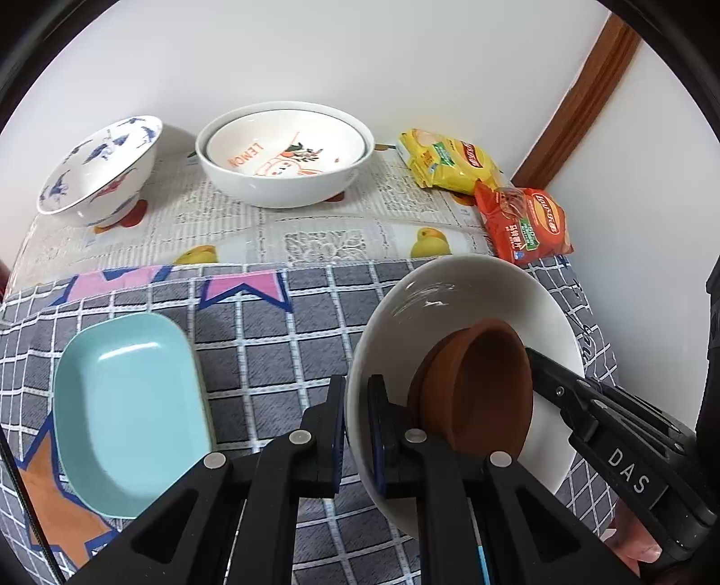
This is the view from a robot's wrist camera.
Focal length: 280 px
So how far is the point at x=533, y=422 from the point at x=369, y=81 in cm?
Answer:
43.3 cm
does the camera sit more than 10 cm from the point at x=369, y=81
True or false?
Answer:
True
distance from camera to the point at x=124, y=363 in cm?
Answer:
15.9 cm
